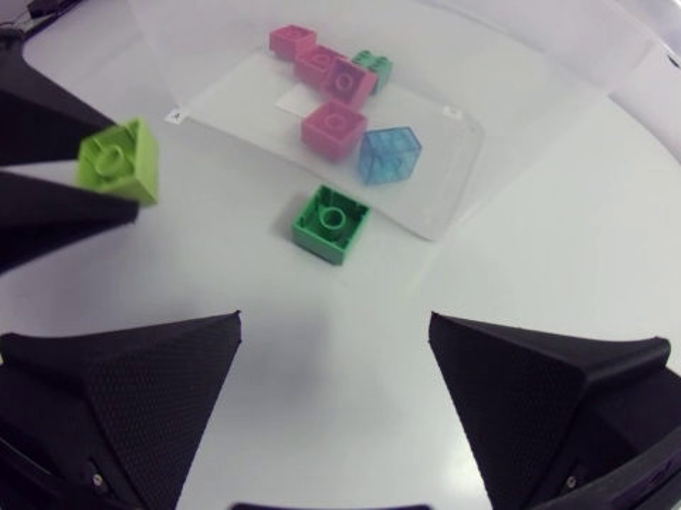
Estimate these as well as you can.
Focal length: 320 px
Compute the depth of the green brick at (329,224) in camera coordinates. Use meters. No need to be exact. Just the number.
Answer:
0.18
How far back from the lens is the spot at pixel (449,193)? Use meters. No need to be exact. Just the number.
Answer:
0.18
I'd like the distance from the camera to the spot at pixel (94,114). Use meters. No need to be exact. Just the number.
Answer:
0.09
What's the distance from my viewpoint to the spot at pixel (307,320)? Use meters. No need to be exact. Just the number.
Answer:
0.17
What's the range from the camera to the spot at pixel (368,241)? Use meters. No need to be exact. Just the number.
Answer:
0.19
